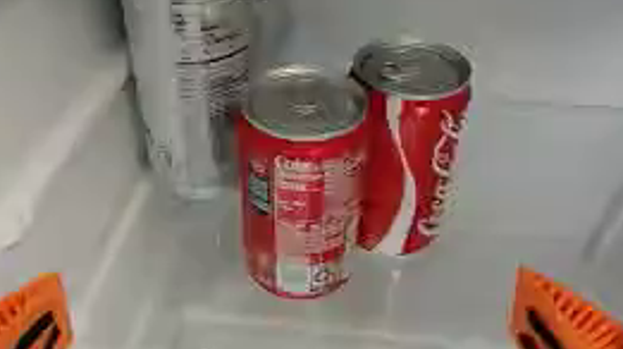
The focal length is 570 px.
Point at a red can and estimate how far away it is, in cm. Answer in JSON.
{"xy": [301, 127], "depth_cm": 23.6}
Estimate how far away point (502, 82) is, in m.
0.441
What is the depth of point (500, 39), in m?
0.421
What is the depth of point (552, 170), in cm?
48.3
